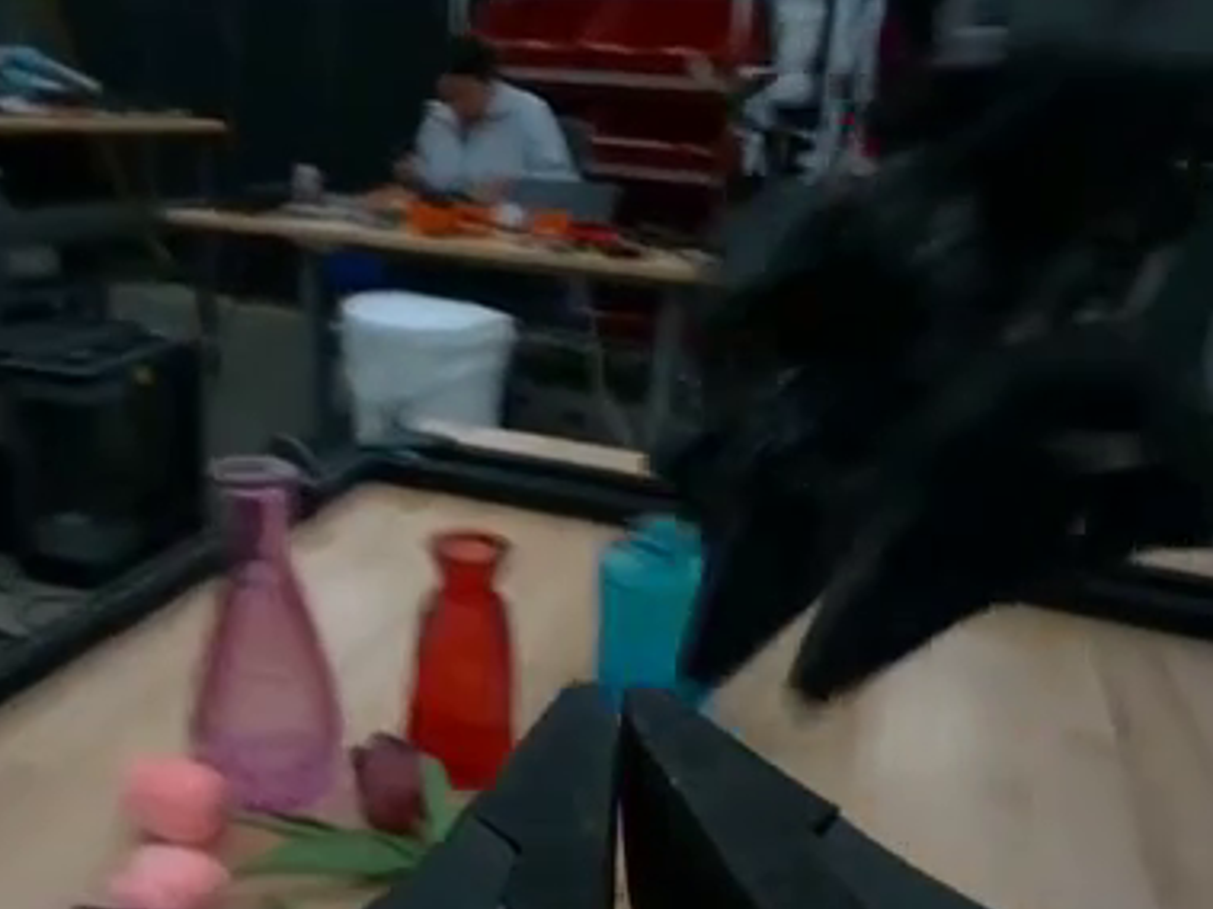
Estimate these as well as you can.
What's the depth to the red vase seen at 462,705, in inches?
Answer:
Depth: 18.0 inches.
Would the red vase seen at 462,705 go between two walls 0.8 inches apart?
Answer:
No.
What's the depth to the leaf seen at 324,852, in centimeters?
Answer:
I'd estimate 41.4 centimeters.
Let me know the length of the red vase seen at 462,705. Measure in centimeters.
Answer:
It measures roughly 11.6 centimeters.
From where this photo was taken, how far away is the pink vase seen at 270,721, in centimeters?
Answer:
Its depth is about 43.8 centimeters.
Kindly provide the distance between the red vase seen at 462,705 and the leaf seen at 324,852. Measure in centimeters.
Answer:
The distance is about 8.6 centimeters.
